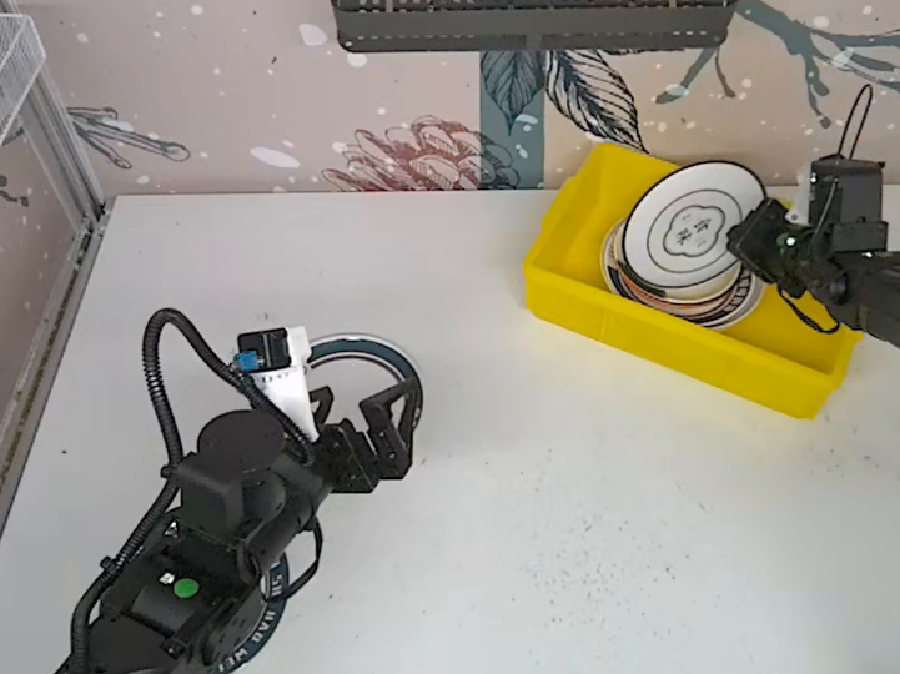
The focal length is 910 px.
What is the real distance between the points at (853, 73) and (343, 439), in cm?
83.9
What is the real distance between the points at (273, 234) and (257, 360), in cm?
57.9
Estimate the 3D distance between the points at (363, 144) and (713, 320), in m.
0.52
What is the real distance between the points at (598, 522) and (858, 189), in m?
0.42
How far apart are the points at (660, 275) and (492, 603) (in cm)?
42.4
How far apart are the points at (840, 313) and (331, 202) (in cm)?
72.3
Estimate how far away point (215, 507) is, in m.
0.58
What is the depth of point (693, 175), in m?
1.11
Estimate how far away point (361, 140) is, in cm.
123.7
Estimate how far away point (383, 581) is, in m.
0.91
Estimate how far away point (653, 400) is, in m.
1.04
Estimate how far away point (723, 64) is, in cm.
115.4
